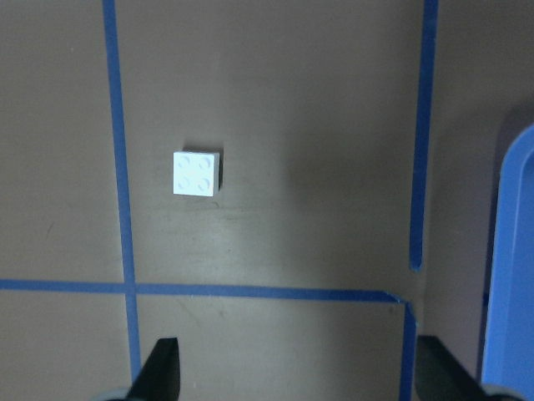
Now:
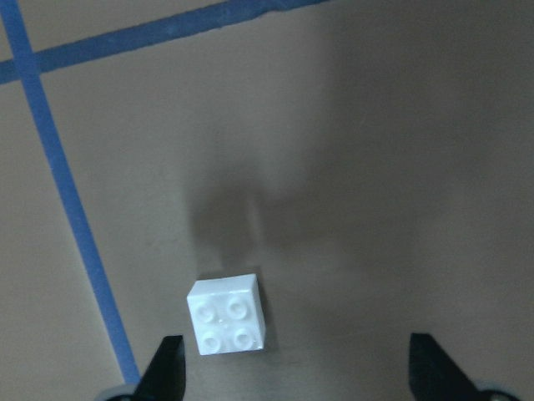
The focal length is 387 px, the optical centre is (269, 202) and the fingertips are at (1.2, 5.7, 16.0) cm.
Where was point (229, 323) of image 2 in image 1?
[195, 176]
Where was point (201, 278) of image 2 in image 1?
[185, 149]
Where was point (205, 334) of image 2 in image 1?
[179, 179]
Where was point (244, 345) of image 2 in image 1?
[201, 191]
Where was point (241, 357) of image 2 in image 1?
[197, 201]
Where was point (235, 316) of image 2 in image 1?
[200, 171]
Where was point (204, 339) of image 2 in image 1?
[177, 182]
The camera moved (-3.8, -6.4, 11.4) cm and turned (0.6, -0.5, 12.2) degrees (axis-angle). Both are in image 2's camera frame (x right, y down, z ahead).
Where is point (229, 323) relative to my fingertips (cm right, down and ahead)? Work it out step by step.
In image 1: (195, 176)
Lens distortion: small
Corrected for the turn = (195, 176) rotated by (-0.6, 0.5, -12.2) degrees = (195, 196)
Parallax in y = 196 - 323 = -127 px
Pixels from centre = 196 - 202 = -6 px
Depth = (focal length * move down - pixels from centre * move ahead) / parallax = (387 * (-6.4) - (-6) * 11.4) / (-127) = (-2476.8 - (-68.4)) / (-127) = -2408.4 / (-127) = 19.0 cm
Right of the camera = (x - centre x) * depth / focal length = (229 - 269) * 19.0 / 387 = -2.0 cm
Down from the camera = (y - centre y) * depth / focal length = (323 - 202) * 19.0 / 387 = 5.9 cm
Offset = (right, down, depth) - fingertips = (-2.0, 5.9, 19.0) - (1.2, 5.7, 16.0) = (-3.2, 0.2, 3.0) cm
Between the fingers? no
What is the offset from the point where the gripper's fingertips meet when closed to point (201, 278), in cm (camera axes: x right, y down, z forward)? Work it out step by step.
In image 1: (185, 149)
Lens distortion: small
Corrected for the turn = (185, 149) rotated by (-0.6, 0.5, -12.2) degrees = (180, 172)
Parallax in y = 172 - 278 = -106 px
Pixels from centre = 172 - 202 = -30 px
Depth = (focal length * move down - pixels from centre * move ahead) / parallax = (387 * (-6.4) - (-30) * 11.4) / (-106) = (-2476.8 - (-342)) / (-106) = -2134.8 / (-106) = 20.1 cm
Right of the camera = (x - centre x) * depth / focal length = (201 - 269) * 20.1 / 387 = -3.5 cm
Down from the camera = (y - centre y) * depth / focal length = (278 - 202) * 20.1 / 387 = 3.9 cm
Offset = (right, down, depth) - fingertips = (-3.5, 3.9, 20.1) - (1.2, 5.7, 16.0) = (-4.7, -1.8, 4.1) cm
Between the fingers? no
